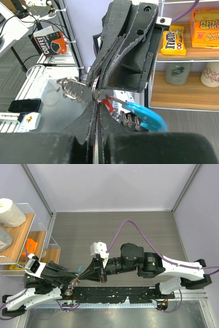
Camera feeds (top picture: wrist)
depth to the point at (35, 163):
2.9 cm
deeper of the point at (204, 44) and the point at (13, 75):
the point at (13, 75)
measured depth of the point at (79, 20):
62.3 cm
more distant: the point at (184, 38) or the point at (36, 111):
the point at (36, 111)
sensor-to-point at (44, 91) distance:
77.6 cm
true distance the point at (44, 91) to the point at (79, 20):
37.1 cm
